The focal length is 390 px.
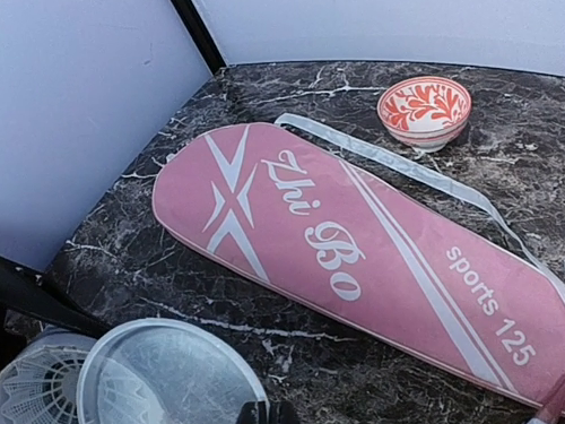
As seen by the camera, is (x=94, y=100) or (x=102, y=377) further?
(x=94, y=100)

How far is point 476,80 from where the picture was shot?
508 mm

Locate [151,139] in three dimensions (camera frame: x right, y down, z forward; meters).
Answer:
(-0.259, -0.145, 0.733)

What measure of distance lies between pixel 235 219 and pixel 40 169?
1.301 ft

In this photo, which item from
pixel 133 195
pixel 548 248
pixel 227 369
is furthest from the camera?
pixel 133 195

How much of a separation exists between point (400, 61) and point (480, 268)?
17.04 inches

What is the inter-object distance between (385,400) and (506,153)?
0.313 meters

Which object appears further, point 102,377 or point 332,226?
point 332,226

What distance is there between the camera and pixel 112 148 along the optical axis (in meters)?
0.715

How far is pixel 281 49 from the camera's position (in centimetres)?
75.9

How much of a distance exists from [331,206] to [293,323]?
143mm

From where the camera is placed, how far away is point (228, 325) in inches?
15.59

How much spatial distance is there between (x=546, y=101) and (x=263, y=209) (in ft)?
1.367

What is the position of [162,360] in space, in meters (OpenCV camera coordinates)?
(-0.037, 0.046, 0.110)

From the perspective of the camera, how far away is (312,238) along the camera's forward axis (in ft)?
1.393

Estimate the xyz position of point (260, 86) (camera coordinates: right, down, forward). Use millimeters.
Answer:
(-41, -238, 710)

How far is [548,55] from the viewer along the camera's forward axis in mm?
470

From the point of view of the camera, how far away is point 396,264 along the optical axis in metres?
0.359

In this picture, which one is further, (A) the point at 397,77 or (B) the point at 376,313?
(A) the point at 397,77

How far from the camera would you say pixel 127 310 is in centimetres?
46.0

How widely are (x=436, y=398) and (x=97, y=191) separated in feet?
2.224

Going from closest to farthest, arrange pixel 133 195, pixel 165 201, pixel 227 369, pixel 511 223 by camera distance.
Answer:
1. pixel 227 369
2. pixel 511 223
3. pixel 165 201
4. pixel 133 195

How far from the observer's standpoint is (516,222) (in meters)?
0.349
